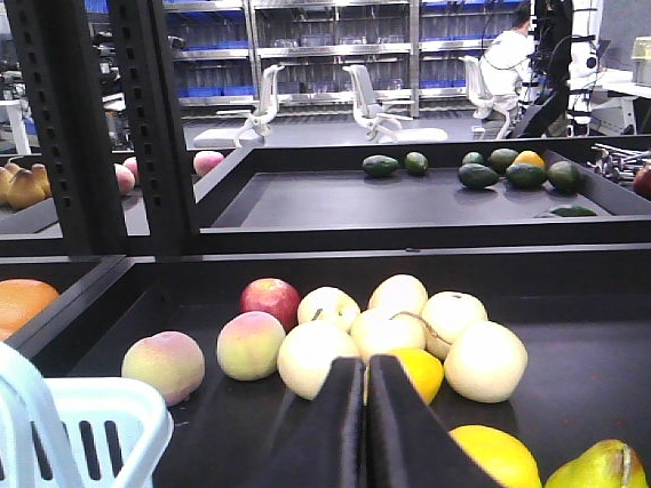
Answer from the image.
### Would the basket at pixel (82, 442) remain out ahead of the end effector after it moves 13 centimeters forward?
Yes

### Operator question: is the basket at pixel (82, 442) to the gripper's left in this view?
Yes

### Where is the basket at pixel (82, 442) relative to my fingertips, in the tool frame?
17.8 centimeters to the left, 17.4 centimeters down, 20.2 centimeters forward

